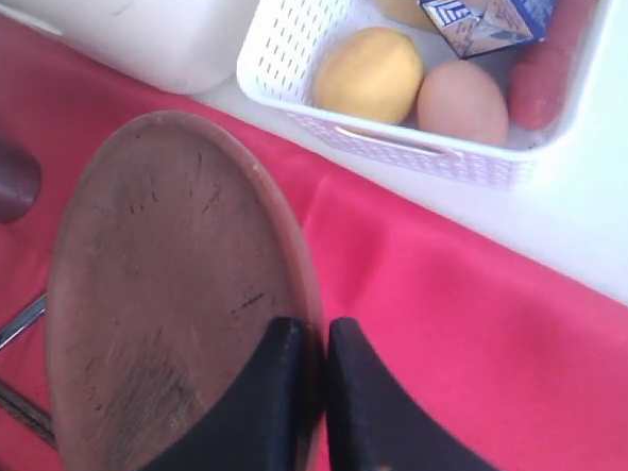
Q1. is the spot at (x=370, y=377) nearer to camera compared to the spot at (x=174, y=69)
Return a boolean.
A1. True

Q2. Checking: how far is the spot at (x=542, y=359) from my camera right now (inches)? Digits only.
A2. 9.5

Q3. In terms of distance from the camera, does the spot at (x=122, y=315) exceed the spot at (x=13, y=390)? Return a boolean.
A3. False

